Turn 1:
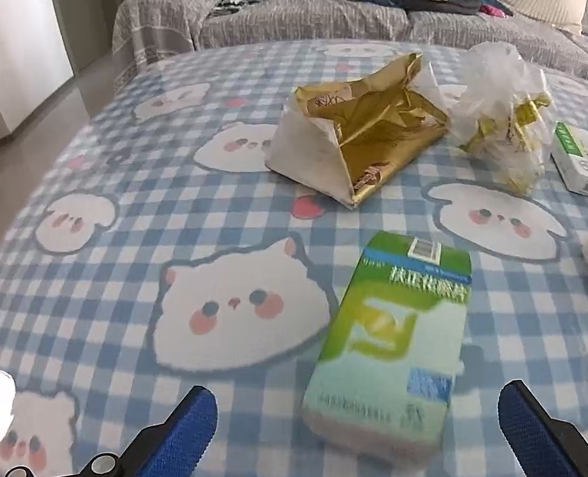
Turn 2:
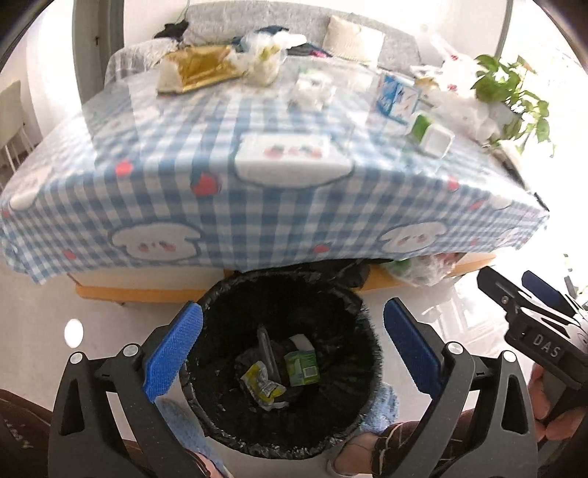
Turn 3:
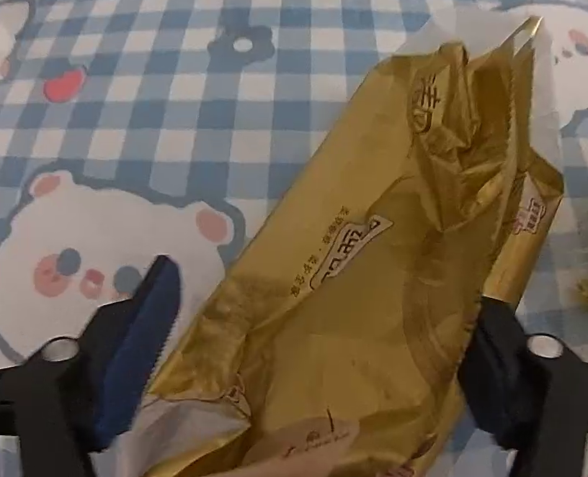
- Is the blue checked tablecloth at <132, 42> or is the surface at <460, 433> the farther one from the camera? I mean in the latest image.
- the blue checked tablecloth at <132, 42>
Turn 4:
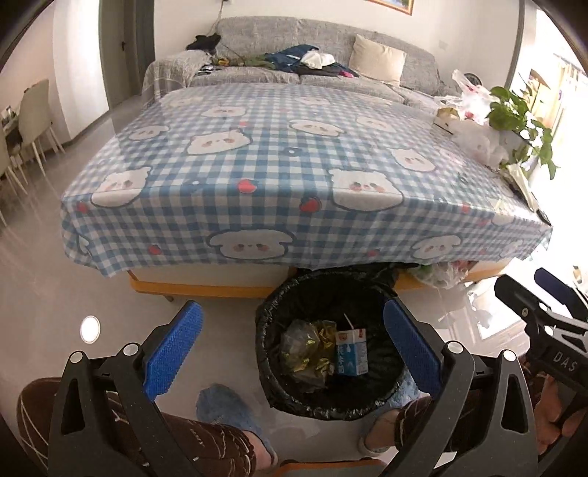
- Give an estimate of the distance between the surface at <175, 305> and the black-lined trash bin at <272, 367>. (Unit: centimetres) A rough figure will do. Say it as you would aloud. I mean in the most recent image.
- forty-three centimetres
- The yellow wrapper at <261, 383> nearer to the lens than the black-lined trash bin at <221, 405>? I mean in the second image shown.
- no
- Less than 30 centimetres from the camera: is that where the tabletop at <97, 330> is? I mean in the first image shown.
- yes
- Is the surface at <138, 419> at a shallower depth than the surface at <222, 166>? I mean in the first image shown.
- yes
